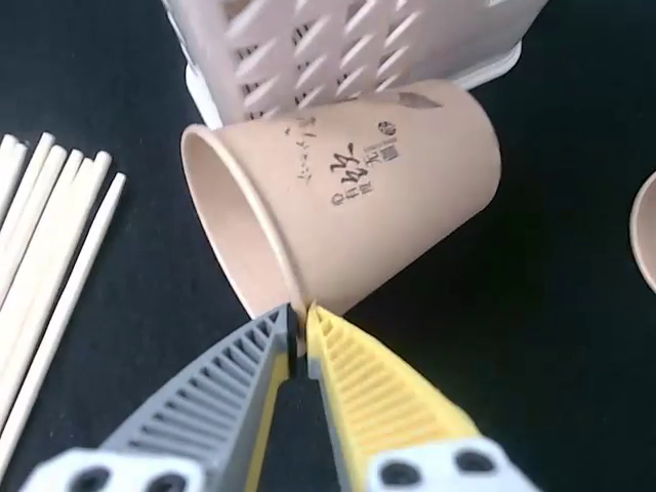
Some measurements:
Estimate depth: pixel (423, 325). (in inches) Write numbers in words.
Seven inches.
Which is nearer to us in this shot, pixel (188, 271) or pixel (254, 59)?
Pixel (254, 59).
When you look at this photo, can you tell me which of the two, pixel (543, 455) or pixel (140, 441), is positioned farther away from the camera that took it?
Pixel (543, 455).
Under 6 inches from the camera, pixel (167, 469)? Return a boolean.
True
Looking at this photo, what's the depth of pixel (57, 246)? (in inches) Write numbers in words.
Seven inches.
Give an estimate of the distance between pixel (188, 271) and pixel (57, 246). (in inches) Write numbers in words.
Two inches.
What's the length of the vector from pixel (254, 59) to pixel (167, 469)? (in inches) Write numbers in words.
Four inches.
